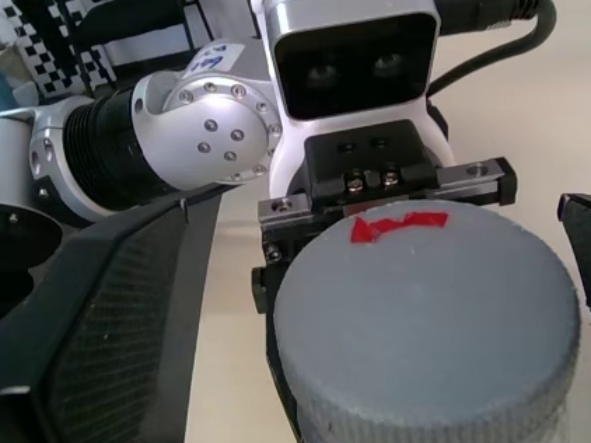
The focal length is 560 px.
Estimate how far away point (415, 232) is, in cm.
9.5
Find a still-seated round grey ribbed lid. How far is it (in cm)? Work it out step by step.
Position in the image: (427, 339)
Edge pixels: (276, 332), (577, 332)
Size in the image = 577 - 276 = 301 px
Actual size ≈ 4.4 cm
Depth = focal length · actual size / size in the image = 560 · 4.4 / 301 = 8.2 cm
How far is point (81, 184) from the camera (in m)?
0.275
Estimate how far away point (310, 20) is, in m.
0.129
